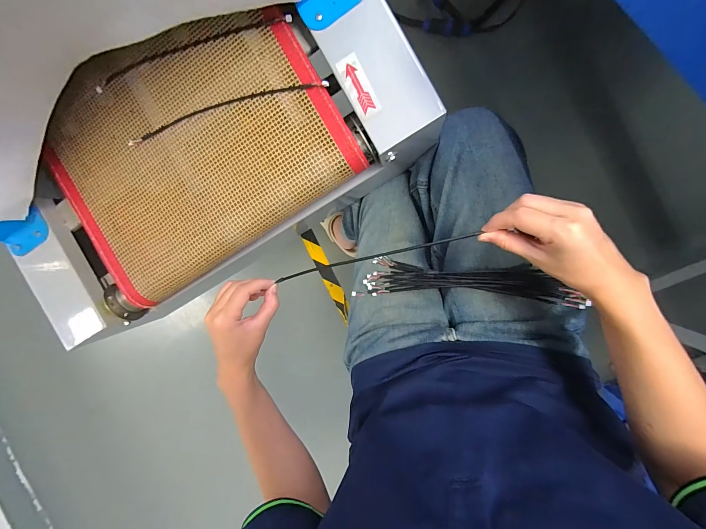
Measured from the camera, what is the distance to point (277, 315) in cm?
124.8

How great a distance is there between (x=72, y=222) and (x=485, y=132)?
0.620 m

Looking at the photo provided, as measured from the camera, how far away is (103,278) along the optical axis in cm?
48.7

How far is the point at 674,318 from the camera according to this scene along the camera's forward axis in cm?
74.4

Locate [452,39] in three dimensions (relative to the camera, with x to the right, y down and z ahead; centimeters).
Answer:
(28.4, -64.3, 89.1)

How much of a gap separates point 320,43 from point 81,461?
82.75 inches

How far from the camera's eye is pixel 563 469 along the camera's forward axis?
0.239m

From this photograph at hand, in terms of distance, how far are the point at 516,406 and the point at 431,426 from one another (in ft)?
0.294

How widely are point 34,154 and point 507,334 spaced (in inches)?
25.41

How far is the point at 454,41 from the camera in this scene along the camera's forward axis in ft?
2.911

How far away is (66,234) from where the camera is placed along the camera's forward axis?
46.4 centimetres

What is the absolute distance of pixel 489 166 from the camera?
16.23 inches

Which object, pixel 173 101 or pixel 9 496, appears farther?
pixel 9 496

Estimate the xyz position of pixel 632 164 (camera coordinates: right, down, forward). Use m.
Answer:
(0.706, -0.253, 0.786)

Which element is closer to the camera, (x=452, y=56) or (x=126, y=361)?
(x=452, y=56)

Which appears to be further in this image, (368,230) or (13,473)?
(13,473)

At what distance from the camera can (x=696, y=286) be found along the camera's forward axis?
0.698m

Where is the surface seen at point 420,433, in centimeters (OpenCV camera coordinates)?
(6.8, 17.0, 31.4)

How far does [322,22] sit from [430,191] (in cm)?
26.1

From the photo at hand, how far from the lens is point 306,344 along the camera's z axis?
1.283 m

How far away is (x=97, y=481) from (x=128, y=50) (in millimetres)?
2006

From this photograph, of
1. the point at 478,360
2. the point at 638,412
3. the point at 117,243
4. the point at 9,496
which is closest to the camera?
the point at 638,412

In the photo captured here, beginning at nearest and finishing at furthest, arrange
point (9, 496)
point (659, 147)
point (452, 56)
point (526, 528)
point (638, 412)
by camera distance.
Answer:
point (526, 528) → point (638, 412) → point (659, 147) → point (452, 56) → point (9, 496)
